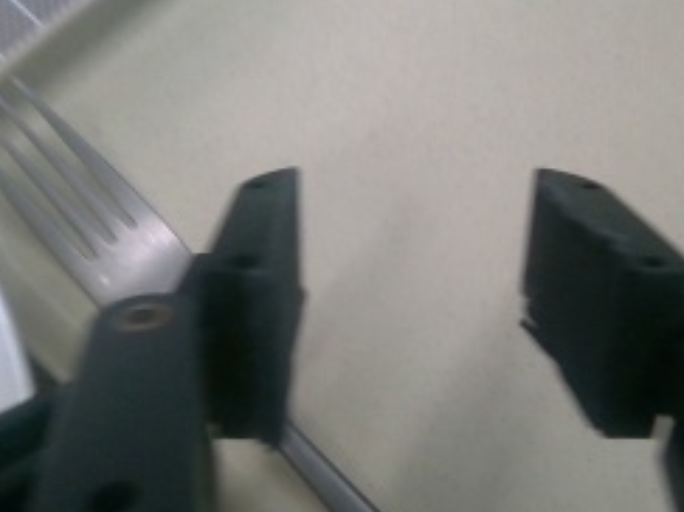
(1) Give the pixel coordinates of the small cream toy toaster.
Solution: There isn't a small cream toy toaster in this view.
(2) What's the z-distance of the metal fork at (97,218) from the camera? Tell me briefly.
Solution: 14.9 cm, roughly.
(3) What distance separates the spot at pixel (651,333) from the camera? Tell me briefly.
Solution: Depth: 7.9 cm.
